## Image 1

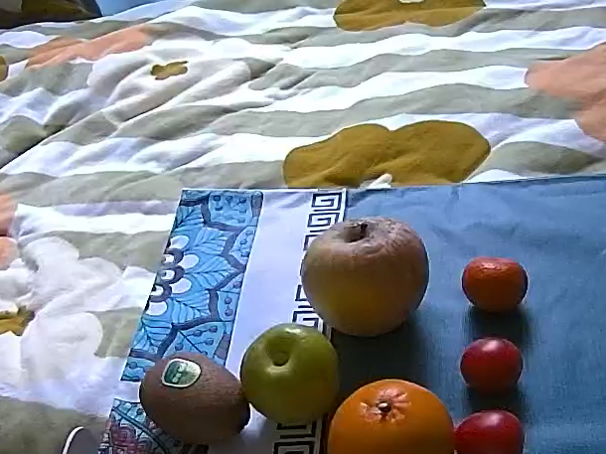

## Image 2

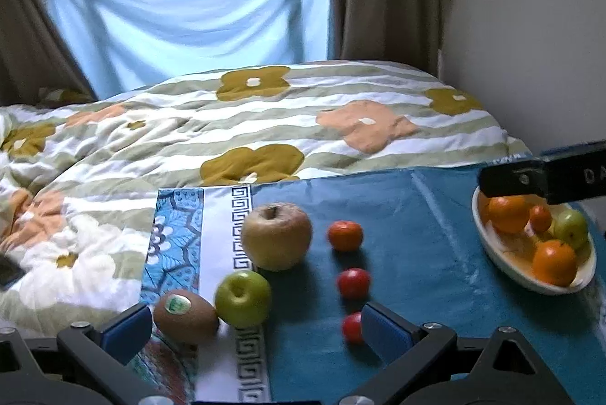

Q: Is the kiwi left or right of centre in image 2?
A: left
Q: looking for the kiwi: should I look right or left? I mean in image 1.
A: left
